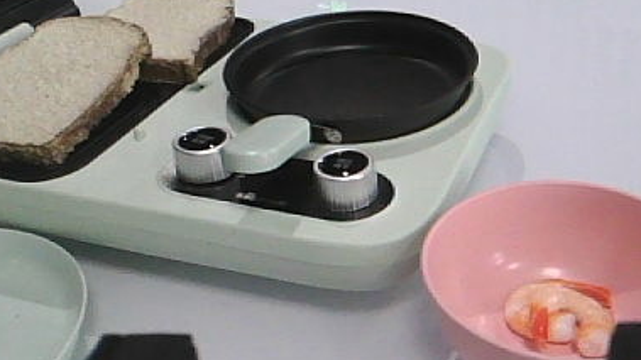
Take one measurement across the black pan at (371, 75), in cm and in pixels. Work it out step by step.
Real span: about 15.7 cm
Opposite edges: (225, 83), (474, 70)
Span in the image = sqrt((474 - 225)^2 + (83 - 70)^2) = 249 px
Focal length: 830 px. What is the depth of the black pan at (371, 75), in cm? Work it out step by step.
Distance = focal length * real span / span in the image = 830 * 15.7 / 249 = 52.3 cm
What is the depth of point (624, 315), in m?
0.414
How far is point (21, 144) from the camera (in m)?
0.479
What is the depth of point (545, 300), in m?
0.412
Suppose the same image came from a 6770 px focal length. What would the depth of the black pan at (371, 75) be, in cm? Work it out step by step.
Distance = focal length * real span / span in the image = 6770 * 15.7 / 249 = 426.9 cm
